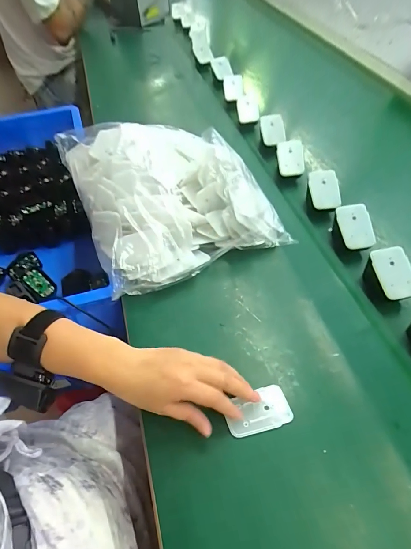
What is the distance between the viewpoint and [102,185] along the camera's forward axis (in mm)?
480

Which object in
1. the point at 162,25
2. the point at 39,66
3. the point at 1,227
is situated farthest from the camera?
the point at 39,66

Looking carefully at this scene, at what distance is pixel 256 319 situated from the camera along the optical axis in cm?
40.8

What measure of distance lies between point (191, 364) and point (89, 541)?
196 mm

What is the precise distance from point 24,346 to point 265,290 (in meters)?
0.304

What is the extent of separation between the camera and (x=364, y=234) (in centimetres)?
48.2

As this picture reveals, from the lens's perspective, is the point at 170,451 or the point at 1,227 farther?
the point at 1,227

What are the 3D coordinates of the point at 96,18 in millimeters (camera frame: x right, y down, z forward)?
(-357, -772, 1150)

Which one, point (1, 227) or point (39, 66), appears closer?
point (1, 227)

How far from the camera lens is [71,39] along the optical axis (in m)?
1.035

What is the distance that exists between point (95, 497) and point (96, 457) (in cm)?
9.2

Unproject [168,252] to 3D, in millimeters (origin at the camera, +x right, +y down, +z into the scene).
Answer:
(-55, -21, 448)

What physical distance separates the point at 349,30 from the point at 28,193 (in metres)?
0.975

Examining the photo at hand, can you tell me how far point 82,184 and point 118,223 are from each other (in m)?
0.118

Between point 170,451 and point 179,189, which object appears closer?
point 170,451

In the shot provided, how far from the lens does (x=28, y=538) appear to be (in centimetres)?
22.4

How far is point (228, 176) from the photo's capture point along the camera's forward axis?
470 mm

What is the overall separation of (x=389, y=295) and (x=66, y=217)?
0.609m

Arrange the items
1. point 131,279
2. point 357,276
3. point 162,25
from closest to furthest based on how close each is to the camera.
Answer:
point 131,279 → point 357,276 → point 162,25

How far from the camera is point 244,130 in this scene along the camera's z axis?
73.3cm

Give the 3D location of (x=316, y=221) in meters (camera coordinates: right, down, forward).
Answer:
(0.170, -0.070, 0.535)

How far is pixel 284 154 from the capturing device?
59.1cm

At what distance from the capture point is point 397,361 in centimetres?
37.0
